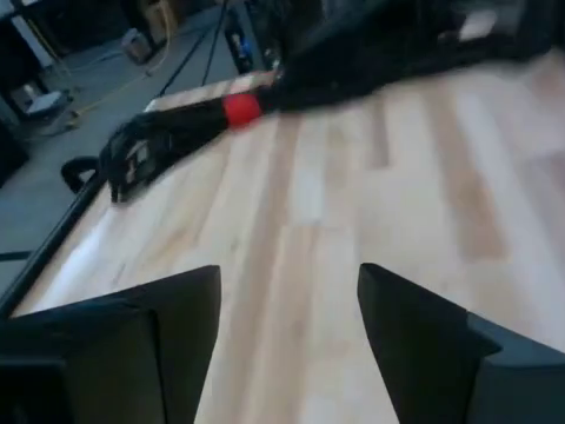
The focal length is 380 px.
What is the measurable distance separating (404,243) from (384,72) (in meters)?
0.36

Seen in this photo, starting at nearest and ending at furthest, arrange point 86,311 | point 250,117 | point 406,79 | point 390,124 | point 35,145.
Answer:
point 86,311
point 390,124
point 406,79
point 250,117
point 35,145

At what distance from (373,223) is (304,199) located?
100 millimetres

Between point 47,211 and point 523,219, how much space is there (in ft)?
9.11

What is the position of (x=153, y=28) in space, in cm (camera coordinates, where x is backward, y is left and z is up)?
(-452.2, 156.9, 222.4)

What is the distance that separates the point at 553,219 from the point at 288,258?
25.7 centimetres

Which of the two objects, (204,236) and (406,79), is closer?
(204,236)

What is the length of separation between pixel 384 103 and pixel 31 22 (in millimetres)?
4904

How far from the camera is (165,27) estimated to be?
450.2cm

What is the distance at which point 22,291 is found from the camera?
503 millimetres

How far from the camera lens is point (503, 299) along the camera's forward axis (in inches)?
12.96

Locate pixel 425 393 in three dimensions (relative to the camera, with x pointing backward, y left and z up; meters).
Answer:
(-0.073, -0.027, -0.034)

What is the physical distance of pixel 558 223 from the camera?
0.37 m

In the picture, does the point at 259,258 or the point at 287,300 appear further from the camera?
the point at 259,258

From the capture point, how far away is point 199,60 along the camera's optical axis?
374.8 cm

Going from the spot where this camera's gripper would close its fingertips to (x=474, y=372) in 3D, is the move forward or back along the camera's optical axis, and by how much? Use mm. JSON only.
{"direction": "back", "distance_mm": 51}

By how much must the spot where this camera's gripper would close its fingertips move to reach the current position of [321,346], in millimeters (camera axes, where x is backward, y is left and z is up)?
(-229, -33, -99)

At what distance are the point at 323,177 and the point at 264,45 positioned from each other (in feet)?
6.09

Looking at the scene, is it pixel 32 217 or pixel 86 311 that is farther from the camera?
pixel 32 217

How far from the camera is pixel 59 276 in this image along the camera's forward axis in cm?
51.3

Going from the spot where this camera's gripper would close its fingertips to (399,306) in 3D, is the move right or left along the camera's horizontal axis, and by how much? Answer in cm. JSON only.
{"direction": "right", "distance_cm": 2.2}

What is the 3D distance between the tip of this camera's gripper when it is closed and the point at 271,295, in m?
0.29

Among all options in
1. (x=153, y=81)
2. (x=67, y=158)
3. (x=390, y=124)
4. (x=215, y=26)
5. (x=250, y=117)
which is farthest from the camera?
(x=215, y=26)

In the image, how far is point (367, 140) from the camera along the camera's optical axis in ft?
1.82

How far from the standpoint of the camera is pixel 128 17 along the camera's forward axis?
4376mm

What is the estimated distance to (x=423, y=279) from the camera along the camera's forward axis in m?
0.36

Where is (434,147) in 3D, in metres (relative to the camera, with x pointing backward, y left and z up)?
(-0.503, -0.193, 0.082)
